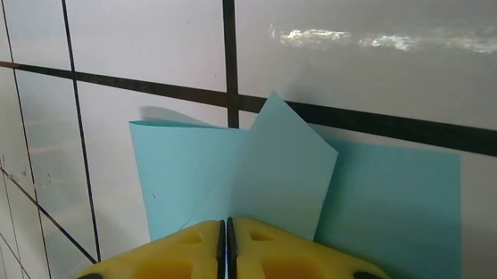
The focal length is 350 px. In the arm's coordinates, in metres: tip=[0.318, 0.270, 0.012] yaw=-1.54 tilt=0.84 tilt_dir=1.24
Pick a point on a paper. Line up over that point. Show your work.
Paper: pixel (185, 166)
Going straight down, the gripper lands at: (239, 230)
Gap right in the picture ≈ -0.021 m
Gap up in the picture ≈ 0.015 m
Picture right, in the arm's axes = (cos(yaw), sin(yaw)) = (cos(-1.54), sin(-1.54)) = (0.031, -1.000)
Picture up, in the arm's axes = (-sin(yaw), cos(yaw)) = (1.000, 0.031)
Move = gap right * picture right + gap up * picture up = -0.021 * (0.031, -1.000) + 0.015 * (1.000, 0.031) = (0.014, 0.021) m
New position = tip + move = (0.318, 0.270) + (0.014, 0.021) = (0.332, 0.291) m
Length of the move = sqrt(0.014^2 + 0.021^2) = 0.025 m
Already lined up (within 0.02 m)? 0.025 >= 0.02, so no
